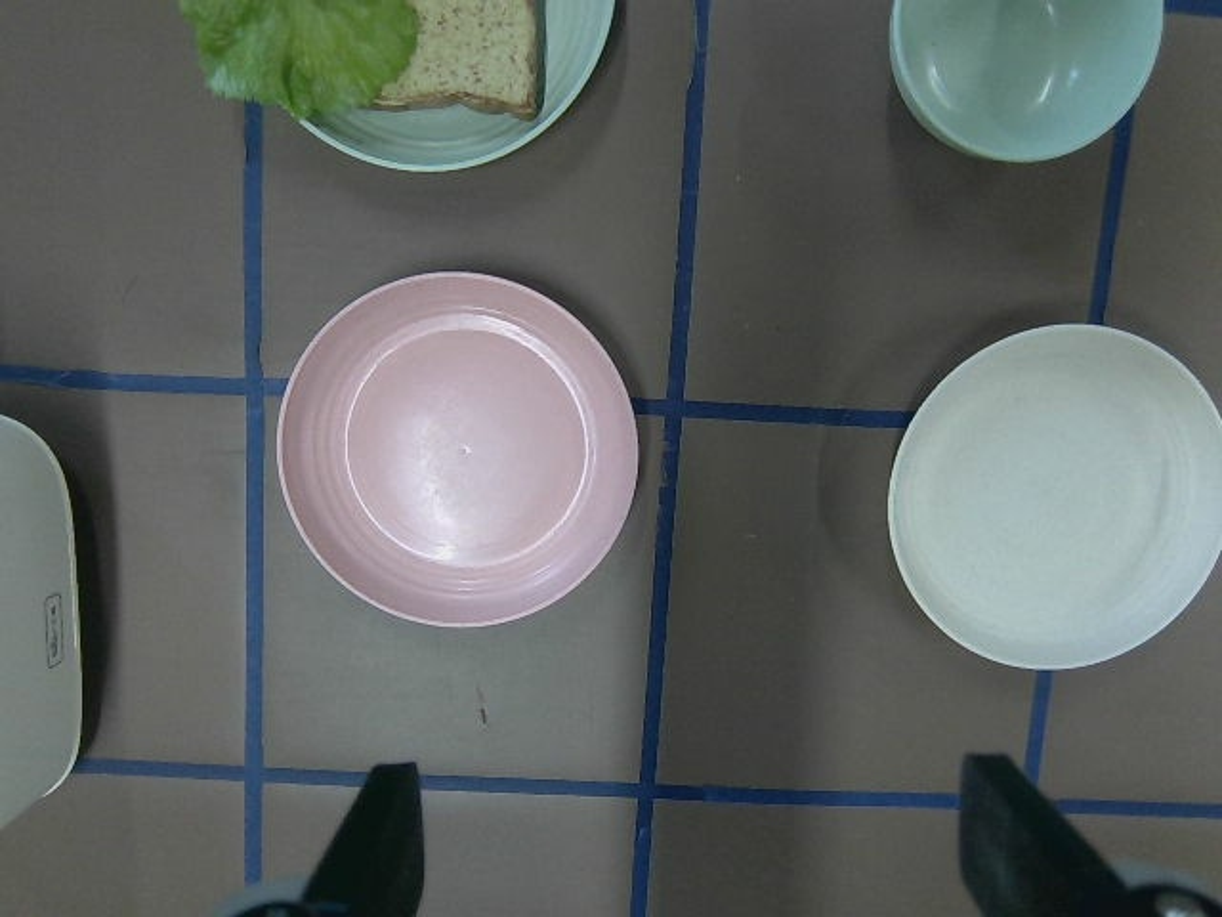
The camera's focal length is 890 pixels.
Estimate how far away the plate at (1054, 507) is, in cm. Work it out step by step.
Physical size ~ 20.1 cm
Opposite edges: (1055, 327), (1055, 667)
Apparent size = 667 - 327 = 340 px
Distance from the camera = focal length * physical size / apparent size = 890 * 20.1 / 340 = 52.6 cm
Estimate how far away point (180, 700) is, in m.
0.540
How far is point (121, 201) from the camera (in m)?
0.495
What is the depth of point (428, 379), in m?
0.513
